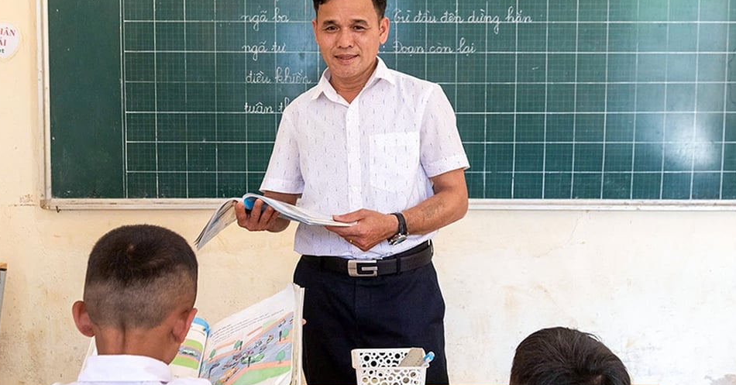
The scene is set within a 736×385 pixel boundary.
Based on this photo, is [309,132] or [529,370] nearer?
[529,370]

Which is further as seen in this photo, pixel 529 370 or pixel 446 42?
pixel 446 42

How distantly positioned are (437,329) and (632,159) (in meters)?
1.31

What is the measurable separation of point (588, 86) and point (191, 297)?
7.02 feet

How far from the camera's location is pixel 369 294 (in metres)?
2.06

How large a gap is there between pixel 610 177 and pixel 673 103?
1.22ft

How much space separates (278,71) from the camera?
2.94m

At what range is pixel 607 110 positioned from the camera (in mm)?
2988

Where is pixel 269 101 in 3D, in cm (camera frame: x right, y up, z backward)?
(-39, 36, -296)

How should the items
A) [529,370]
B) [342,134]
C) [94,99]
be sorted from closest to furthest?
[529,370] → [342,134] → [94,99]

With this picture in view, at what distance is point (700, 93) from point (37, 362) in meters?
2.87

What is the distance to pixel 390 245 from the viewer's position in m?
2.06

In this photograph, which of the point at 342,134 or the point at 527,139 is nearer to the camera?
the point at 342,134

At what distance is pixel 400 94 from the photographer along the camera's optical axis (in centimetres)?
214

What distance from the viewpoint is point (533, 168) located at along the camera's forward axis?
3.00 meters

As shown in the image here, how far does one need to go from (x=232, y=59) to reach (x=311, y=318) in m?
1.25

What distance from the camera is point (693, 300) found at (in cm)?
308

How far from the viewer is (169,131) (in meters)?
2.96

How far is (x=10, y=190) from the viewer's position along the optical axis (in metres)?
2.99

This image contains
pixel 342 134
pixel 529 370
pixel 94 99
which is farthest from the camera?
pixel 94 99

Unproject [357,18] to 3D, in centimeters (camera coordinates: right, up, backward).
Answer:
(-3, 46, -200)

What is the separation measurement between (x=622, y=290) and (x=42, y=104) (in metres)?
2.42

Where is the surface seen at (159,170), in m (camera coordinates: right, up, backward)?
(-0.83, 0.09, -2.98)
